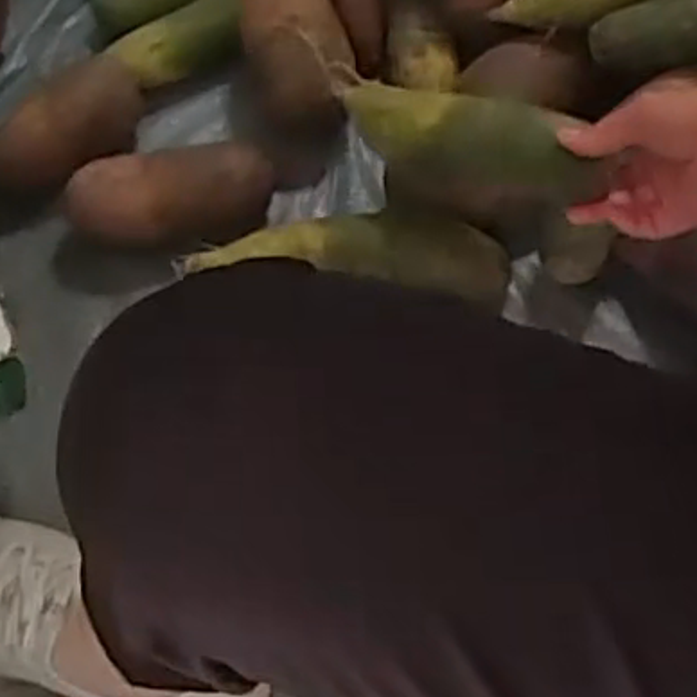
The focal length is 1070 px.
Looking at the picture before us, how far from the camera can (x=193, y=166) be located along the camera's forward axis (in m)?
0.765

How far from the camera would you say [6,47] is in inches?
36.46

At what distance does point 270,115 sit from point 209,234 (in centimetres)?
11.5

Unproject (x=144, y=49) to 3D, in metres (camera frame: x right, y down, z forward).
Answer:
(-0.167, -0.246, 0.846)

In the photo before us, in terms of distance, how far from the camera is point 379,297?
34.2cm

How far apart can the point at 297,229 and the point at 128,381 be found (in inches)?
15.68

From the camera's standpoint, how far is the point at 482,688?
319 mm

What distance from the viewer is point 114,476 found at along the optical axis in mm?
319

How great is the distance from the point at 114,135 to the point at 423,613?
1.980 ft

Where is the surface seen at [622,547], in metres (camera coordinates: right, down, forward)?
(0.080, 0.057, 0.346)

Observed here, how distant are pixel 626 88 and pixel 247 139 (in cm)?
29.0

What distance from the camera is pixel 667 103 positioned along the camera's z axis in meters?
0.594

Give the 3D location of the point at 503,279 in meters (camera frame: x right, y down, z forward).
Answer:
(0.108, -0.050, 0.771)

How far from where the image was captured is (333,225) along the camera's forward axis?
0.721m

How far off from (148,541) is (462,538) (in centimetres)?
9.0

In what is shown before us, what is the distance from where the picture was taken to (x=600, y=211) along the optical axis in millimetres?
667

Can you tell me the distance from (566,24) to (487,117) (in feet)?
0.616

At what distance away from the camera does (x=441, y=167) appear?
0.696 meters
